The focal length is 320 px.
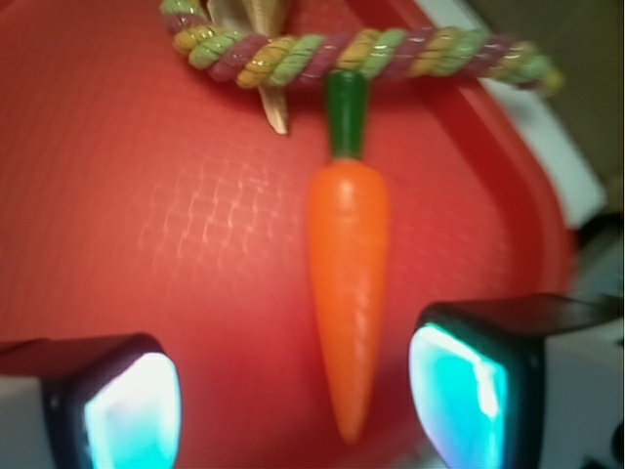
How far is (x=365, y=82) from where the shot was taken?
118mm

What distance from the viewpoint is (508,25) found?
0.144 m

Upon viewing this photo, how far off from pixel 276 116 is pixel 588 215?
153 mm

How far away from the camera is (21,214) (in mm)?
131

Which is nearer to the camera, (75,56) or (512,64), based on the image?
(512,64)

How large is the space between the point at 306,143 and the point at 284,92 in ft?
0.073

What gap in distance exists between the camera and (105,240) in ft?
0.427

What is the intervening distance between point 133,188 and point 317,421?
0.120 metres

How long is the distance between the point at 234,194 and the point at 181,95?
5.1 cm

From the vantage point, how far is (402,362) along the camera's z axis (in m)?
0.125

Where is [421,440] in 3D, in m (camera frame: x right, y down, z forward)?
(0.043, 0.069, 0.106)

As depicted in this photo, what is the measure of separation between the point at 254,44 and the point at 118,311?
115 mm

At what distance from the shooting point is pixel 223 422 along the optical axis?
0.122m

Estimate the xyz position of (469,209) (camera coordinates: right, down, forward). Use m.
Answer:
(0.073, -0.013, 0.135)

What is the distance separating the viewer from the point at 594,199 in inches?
5.64

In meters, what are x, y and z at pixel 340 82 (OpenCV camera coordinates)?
(0.016, -0.057, 0.116)

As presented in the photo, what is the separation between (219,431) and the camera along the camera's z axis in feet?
0.398

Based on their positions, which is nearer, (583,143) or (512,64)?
(512,64)

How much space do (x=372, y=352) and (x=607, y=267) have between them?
0.393 ft

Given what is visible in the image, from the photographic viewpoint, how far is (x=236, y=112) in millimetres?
138
